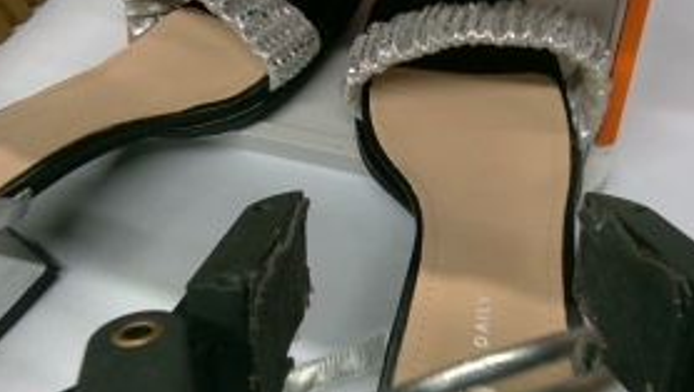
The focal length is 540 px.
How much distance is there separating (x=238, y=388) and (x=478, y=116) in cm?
15.4

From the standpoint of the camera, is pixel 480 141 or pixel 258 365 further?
pixel 480 141

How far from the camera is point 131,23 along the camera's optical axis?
10.94 inches

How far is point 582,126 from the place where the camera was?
0.634 ft

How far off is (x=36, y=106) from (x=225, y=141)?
0.253 ft

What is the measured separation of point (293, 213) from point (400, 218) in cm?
12.7

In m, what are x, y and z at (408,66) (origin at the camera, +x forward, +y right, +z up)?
(0.225, 0.026, 0.054)

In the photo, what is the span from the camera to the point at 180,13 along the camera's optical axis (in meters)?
0.276

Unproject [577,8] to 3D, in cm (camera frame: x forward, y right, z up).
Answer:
(25.7, 11.4, 9.2)

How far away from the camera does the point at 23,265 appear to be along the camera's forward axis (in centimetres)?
22.1

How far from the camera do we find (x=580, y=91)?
0.641ft

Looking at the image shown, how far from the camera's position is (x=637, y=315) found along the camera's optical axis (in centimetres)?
7.7

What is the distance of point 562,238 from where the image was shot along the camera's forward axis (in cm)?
15.7

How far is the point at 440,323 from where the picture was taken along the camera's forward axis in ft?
0.460

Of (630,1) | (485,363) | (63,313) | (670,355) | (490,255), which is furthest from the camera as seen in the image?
(63,313)

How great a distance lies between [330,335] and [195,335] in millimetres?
128

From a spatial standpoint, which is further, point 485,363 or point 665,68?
point 665,68

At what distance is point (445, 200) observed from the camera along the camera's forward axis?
178 mm

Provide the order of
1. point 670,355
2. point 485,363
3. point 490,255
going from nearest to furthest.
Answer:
point 670,355
point 485,363
point 490,255

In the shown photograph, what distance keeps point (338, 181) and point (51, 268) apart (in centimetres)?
12.2

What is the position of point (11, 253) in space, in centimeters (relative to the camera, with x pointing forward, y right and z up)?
(22.0, -12.8, -2.2)

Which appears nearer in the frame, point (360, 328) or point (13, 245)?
point (360, 328)

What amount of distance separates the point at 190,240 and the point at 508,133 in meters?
0.137
